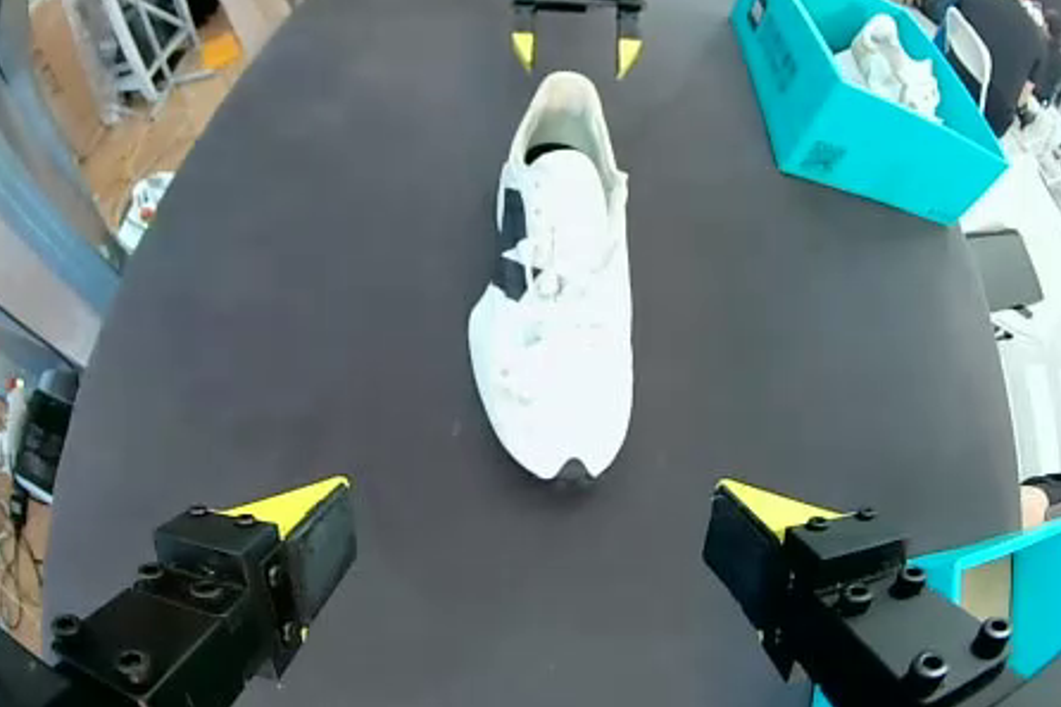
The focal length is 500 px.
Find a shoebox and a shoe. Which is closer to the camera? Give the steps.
Shoebox: at (836, 136), depth ≈ 43.0 cm
Shoe: at (550, 327), depth ≈ 30.3 cm
Depths: 30.3 < 43.0
Closer: shoe
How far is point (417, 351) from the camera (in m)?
0.36
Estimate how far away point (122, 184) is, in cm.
130.5
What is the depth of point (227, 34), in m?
1.67
